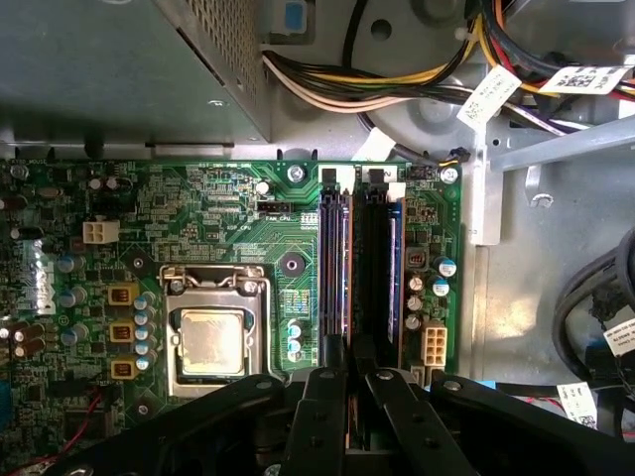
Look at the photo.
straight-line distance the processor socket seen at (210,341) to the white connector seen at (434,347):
10.6cm.
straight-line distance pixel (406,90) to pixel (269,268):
10.6cm.
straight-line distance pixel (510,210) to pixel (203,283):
16.0cm.
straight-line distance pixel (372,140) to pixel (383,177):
2.7cm.
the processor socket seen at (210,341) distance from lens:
18.9cm.
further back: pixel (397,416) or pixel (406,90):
Pixel (406,90).
